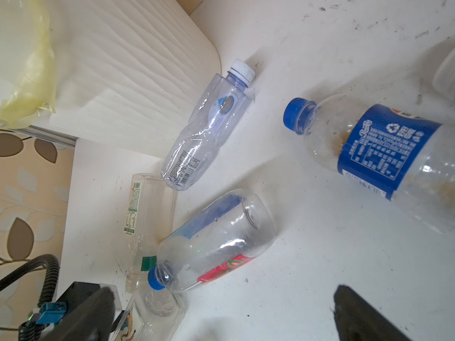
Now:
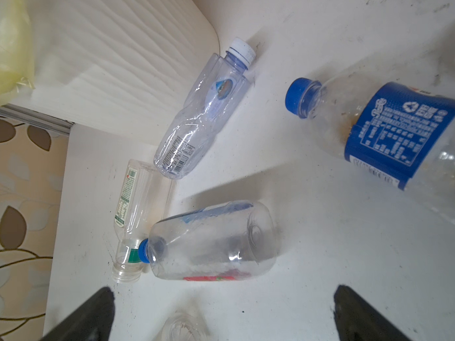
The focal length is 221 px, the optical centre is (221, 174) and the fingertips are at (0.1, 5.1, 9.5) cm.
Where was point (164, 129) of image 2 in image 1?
[170, 143]
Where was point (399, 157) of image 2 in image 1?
[384, 172]
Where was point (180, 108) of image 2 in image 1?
[186, 124]
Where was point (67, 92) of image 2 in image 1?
[82, 114]
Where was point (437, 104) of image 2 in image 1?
[415, 126]
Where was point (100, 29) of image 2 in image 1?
[113, 57]
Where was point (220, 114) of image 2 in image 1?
[222, 128]
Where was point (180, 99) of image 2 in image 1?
[185, 116]
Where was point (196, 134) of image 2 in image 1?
[200, 148]
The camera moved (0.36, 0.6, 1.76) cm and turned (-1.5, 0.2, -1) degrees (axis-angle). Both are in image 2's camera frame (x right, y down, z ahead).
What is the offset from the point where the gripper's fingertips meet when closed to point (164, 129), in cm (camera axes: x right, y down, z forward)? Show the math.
Same point in image 1: (170, 143)
Lens distortion: small
Without the rotation = (170, 143) rotated by (1.5, -0.2, 1) degrees = (170, 136)
Parallax in y = 136 - 129 = 7 px, too small to triangulate
Estimated depth ≈ 32.2 cm
Right of the camera ≈ -8.4 cm
Down from the camera ≈ -6.2 cm
Offset = (right, down, depth) - fingertips = (-8.4, -6.2, 32.2) - (0.1, 5.1, 9.5) = (-8.5, -11.3, 22.7) cm
Between the fingers? no
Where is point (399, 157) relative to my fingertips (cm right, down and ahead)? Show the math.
Same point in image 1: (384, 172)
Lens distortion: small
Without the rotation = (384, 172) rotated by (1.5, -0.2, 1) degrees = (383, 169)
Parallax in x = 383 - 399 = -16 px
Pixels from centre = 383 - 221 = 162 px
Depth = (focal length * move right - pixels from centre * move ahead) / parallax = (221 * 0.36 - 162 * 1.76) / (-16) = (79.56 - 285.12) / (-16) = -205.56 / (-16) = 12.8 cm
Right of the camera = (x - centre x) * depth / focal length = (399 - 221) * 12.8 / 221 = 10.3 cm
Down from the camera = (y - centre y) * depth / focal length = (157 - 174) * 12.8 / 221 = -1.0 cm
Offset = (right, down, depth) - fingertips = (10.3, -1.0, 12.8) - (0.1, 5.1, 9.5) = (10.2, -6.1, 3.3) cm
Between the fingers? no
